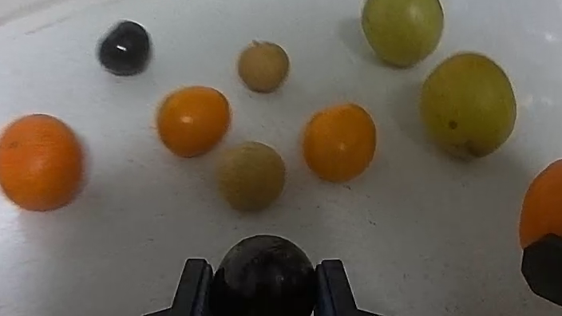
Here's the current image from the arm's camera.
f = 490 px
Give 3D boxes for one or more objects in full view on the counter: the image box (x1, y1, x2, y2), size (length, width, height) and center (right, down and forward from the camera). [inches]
1. small brown longan: [217, 141, 286, 212], [1.0, 0.8, 0.9], [-0.4, 0.4, 7.8] in

